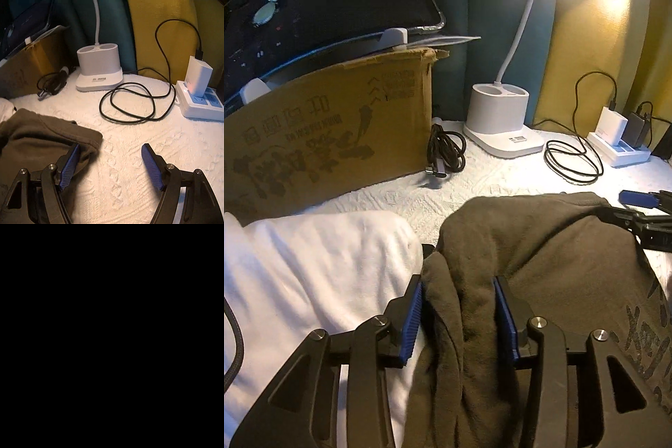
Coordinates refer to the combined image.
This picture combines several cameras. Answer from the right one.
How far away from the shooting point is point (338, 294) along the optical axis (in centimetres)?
10.8

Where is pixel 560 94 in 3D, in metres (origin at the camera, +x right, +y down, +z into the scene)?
(0.178, -0.212, 0.262)

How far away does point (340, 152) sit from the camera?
6.60 inches

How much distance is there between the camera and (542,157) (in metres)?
0.260

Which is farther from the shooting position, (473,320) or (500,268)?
(500,268)

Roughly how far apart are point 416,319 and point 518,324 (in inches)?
1.90

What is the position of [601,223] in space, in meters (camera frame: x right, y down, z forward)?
(0.141, -0.001, 0.160)

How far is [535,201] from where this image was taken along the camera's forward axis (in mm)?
155

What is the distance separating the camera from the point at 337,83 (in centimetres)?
12.1

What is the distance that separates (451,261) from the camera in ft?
0.395

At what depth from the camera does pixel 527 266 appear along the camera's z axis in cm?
13.4

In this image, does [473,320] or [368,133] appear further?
[368,133]

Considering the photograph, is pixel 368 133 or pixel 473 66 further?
pixel 473 66

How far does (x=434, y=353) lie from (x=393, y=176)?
17.5 cm

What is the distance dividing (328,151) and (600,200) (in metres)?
0.264

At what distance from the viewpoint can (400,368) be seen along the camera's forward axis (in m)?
0.065

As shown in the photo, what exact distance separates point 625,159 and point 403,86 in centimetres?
36.1
